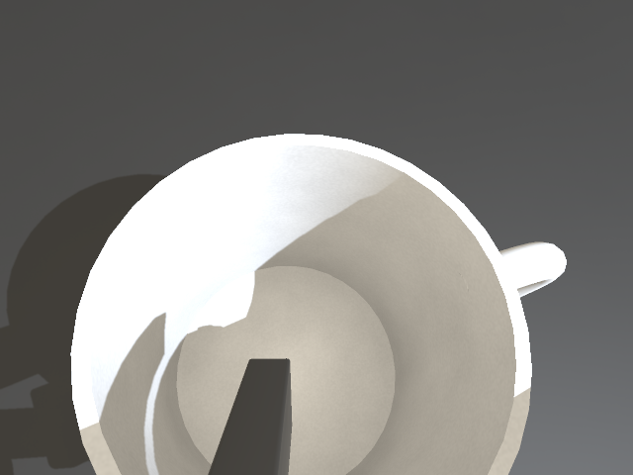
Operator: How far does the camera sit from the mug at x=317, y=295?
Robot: 164 millimeters
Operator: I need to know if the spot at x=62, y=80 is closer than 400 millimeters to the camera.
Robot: yes
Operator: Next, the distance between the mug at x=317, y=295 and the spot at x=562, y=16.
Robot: 229 millimeters
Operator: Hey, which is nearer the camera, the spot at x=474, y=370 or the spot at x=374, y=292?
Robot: the spot at x=474, y=370
